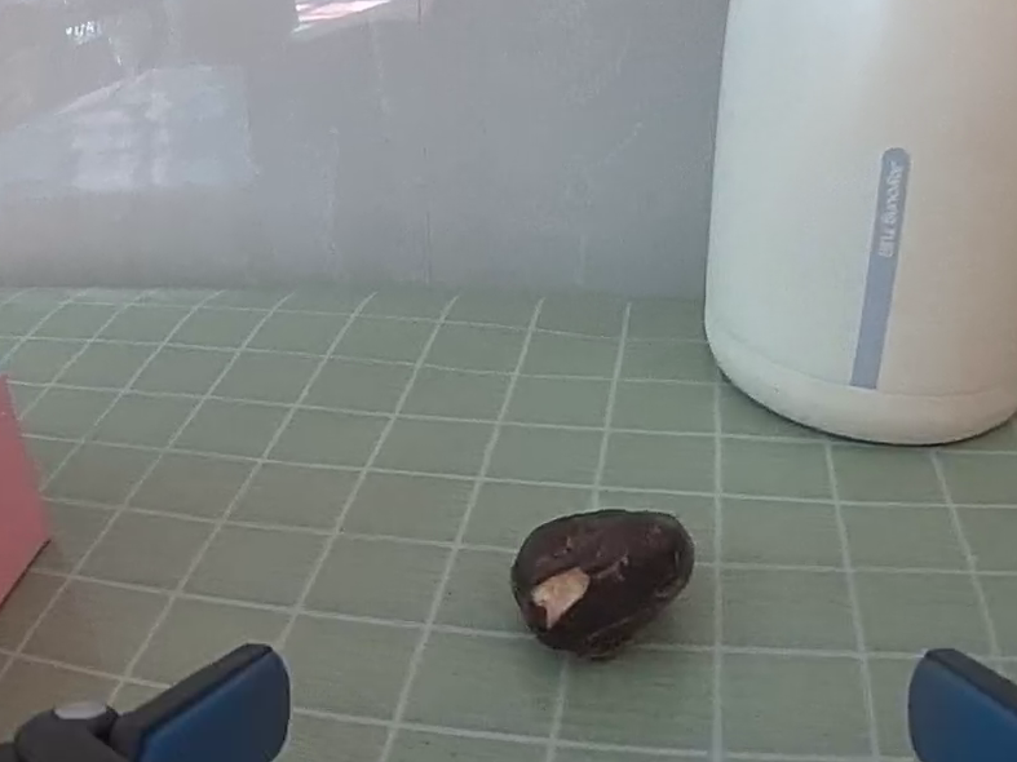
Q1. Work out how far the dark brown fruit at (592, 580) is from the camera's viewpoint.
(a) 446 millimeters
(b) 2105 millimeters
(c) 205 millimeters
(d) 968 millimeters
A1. c

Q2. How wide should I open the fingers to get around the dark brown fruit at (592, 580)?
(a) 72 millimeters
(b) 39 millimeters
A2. b

